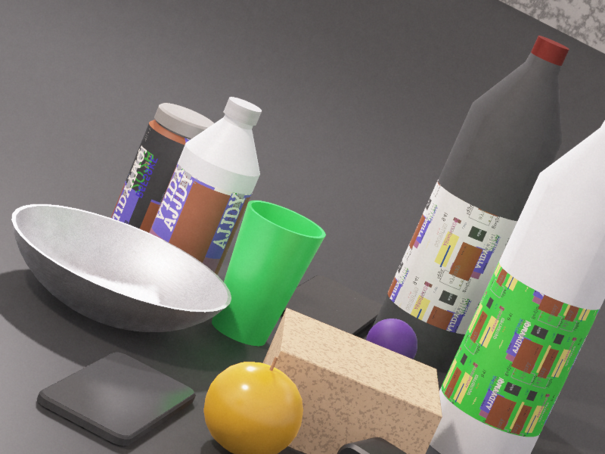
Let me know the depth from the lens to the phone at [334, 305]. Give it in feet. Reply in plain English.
The distance from the camera to the phone at [334, 305] is 5.7 feet.
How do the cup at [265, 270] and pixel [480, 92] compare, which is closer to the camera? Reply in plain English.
Between the cup at [265, 270] and pixel [480, 92], the one closer to the camera is the cup at [265, 270].
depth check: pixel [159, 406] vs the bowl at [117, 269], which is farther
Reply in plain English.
Comparing how far pixel [159, 406] and the bowl at [117, 269] are from the camera, the farther is the bowl at [117, 269].
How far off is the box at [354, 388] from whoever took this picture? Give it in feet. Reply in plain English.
From the viewpoint of this photo, the box at [354, 388] is 4.5 feet away.
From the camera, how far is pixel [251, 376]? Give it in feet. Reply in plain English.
Measured from the camera, pixel [251, 376] is 4.3 feet away.
